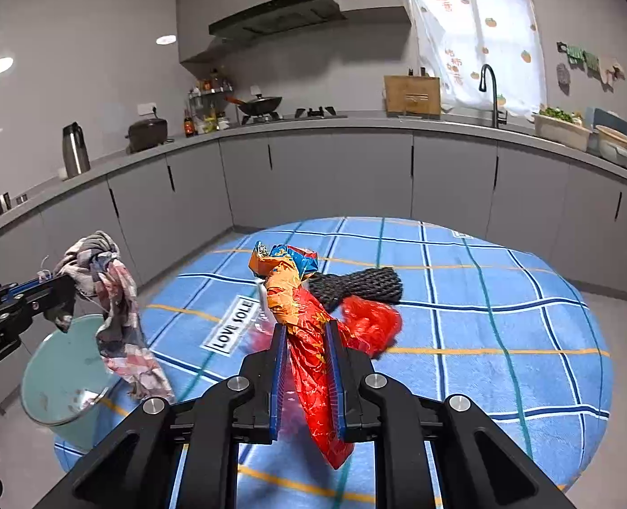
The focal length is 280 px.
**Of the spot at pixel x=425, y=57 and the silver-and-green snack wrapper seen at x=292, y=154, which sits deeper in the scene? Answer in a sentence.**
The camera can't see the silver-and-green snack wrapper from here.

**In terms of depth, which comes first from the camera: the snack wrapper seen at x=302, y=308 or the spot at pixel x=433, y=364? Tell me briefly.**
The snack wrapper seen at x=302, y=308, it seems.

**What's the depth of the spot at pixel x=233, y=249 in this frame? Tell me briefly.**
Somewhere near 457mm.

